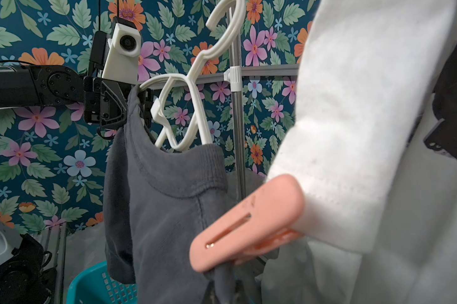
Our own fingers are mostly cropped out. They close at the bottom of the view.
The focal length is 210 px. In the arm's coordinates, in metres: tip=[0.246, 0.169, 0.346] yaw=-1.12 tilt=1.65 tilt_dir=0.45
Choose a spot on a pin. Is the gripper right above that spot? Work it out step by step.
Pin: at (248, 222)
Going straight down, the gripper lands at: (220, 293)
Offset right in the image ≈ 0.012 m
Offset up in the image ≈ -0.008 m (measured parallel to the ground, though from here the point appears above the landing spot)
Image right, in the arm's axes = (cos(yaw), sin(yaw)) = (cos(-1.12), sin(-1.12)) = (0.436, -0.900)
Image up, in the arm's axes = (-sin(yaw), cos(yaw)) = (0.900, 0.436)
Move = offset right × image right + offset up × image up = 0.012 × (0.436, -0.900) + (-0.008) × (0.900, 0.436) = (-0.002, -0.014) m
Goal = tip + move = (0.246, 0.169) + (-0.002, -0.014) = (0.244, 0.155) m
Length of the move = √((-0.002)² + (-0.014)²) = 0.014 m
Lined up (within 0.02 m)? 0.014 < 0.02, so yes
